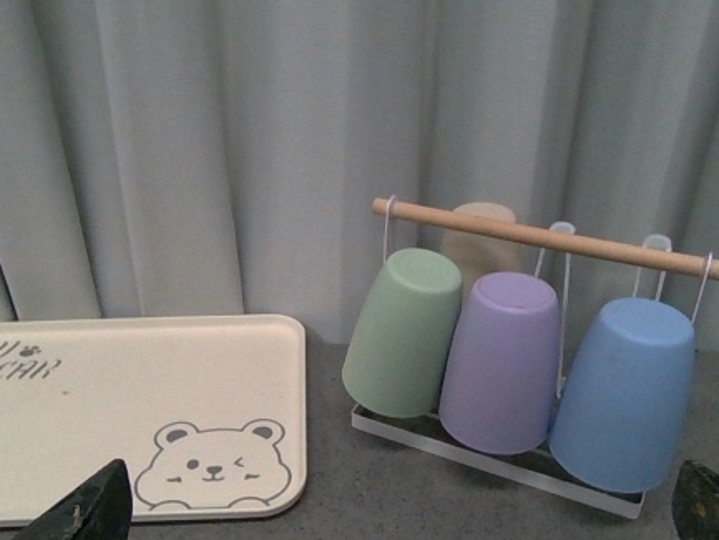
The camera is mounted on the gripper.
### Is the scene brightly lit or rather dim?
The scene is rather dim, with soft, muted lighting.

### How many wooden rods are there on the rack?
There is one wooden rod.

### What's the depth to the cup rack at column 503, row 466? Use centimetres. Round it. Return JSON.
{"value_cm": 48}

### What's the distance to the spot at column 140, row 236 from the camera position? Use centimetres. Round it. Return JSON.
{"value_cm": 61}

### Relative to the camera, is the spot at column 112, row 417 nearer than the spot at column 241, row 507? Return JSON.
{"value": false}

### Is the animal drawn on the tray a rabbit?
No, it's a winking bear.

